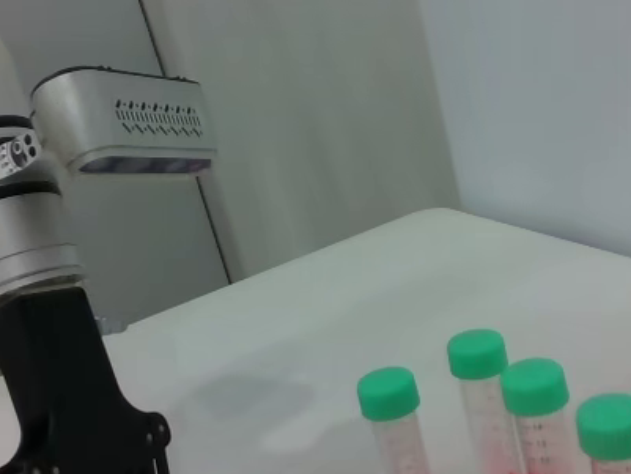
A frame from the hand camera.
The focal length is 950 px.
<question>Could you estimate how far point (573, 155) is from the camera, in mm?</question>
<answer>746</answer>
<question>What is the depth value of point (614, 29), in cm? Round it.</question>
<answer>66</answer>
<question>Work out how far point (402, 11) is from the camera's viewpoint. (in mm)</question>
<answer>1144</answer>
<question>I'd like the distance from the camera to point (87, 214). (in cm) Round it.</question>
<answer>222</answer>
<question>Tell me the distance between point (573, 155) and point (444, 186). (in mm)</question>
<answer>444</answer>
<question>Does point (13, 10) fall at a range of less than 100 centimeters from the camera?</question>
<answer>No.</answer>
